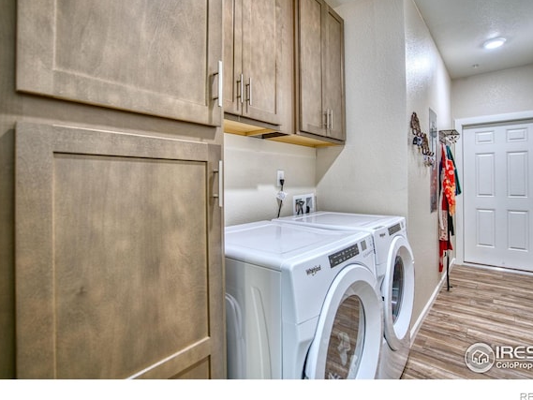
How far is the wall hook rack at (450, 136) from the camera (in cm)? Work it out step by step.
Edge pixels: (438, 136), (459, 136)
True size ≈ 23.4 cm
Size in pixels = 459 - 438 = 21 px
Focal length ≈ 280 px
Distance from the camera = focal length × true size / size in pixels = 280 × 23.4 / 21 = 312.0 cm
